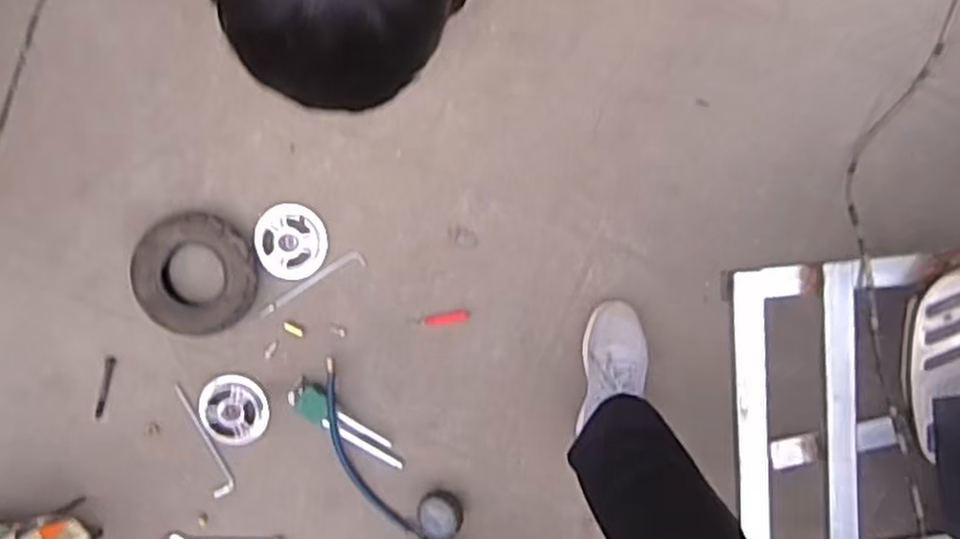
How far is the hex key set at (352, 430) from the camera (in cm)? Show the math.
Opposite edges: (296, 384), (401, 469)
True size ≈ 21.1 cm
Apparent size = √((401 − 296)² + (469 − 384)²) = 135 px
Focal length ≈ 740 px
Distance = focal length × true size / apparent size = 740 × 21.1 / 135 = 115.7 cm
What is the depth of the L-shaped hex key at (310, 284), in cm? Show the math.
Opposite edges: (259, 312), (364, 258)
True size ≈ 18.2 cm
Apparent size = √((364 − 259)² + (312 − 258)²) = 118 px
Distance = focal length × true size / apparent size = 740 × 18.2 / 118 = 114.1 cm
